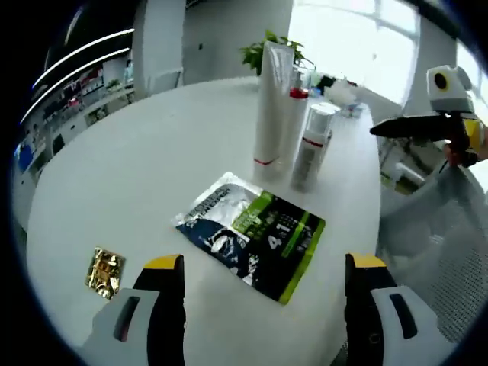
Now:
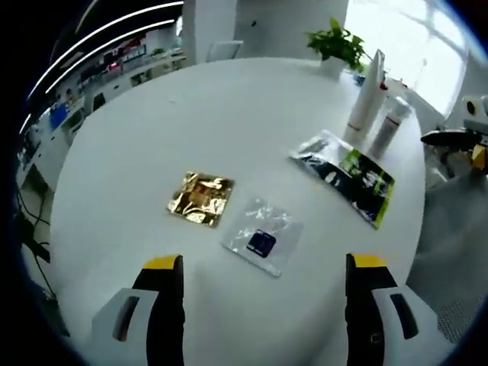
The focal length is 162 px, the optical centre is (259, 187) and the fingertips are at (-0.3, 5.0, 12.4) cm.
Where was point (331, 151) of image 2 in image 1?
[226, 205]
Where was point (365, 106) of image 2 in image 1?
[267, 129]
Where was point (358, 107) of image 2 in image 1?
[259, 135]
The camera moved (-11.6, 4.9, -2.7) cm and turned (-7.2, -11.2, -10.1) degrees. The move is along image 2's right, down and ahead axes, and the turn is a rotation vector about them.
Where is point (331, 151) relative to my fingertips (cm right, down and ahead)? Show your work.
In image 1: (226, 205)
Lens distortion: too large to triangulate
Depth by eye ≈ 23.6 cm
Right of the camera ≈ 11.4 cm
Down from the camera ≈ -5.7 cm
Offset = (right, down, depth) - fingertips = (11.4, -5.7, 23.6) - (-0.3, 5.0, 12.4) = (11.7, -10.7, 11.2) cm
Is that point where the fingertips would close? no
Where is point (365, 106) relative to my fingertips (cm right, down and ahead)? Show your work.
In image 1: (267, 129)
Lens distortion: too large to triangulate
Depth by eye ≈ 20.1 cm
Right of the camera ≈ 17.6 cm
Down from the camera ≈ -13.5 cm
Offset = (right, down, depth) - fingertips = (17.6, -13.5, 20.1) - (-0.3, 5.0, 12.4) = (17.9, -18.5, 7.7) cm
Is that point where the fingertips would close? no
